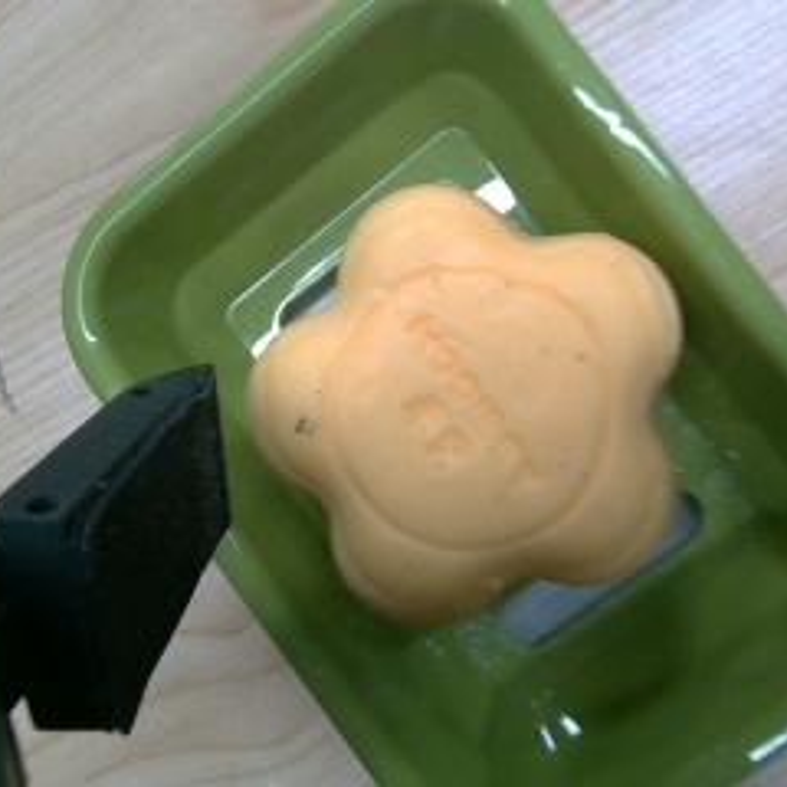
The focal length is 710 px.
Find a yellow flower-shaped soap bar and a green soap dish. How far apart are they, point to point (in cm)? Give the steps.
Yellow flower-shaped soap bar: pixel (450, 395), depth ≈ 9.5 cm
Green soap dish: pixel (421, 90), depth ≈ 12.5 cm
Difference across the image ≈ 5.4 cm
Depth difference = 12.5 − 9.5 = 3.0 cm
Distance = √(difference across the image² + depth difference²) = √(5.4² + 3.0²) = 6.2 cm
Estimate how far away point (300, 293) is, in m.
0.139
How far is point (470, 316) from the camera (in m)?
0.094
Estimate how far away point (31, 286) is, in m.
0.157
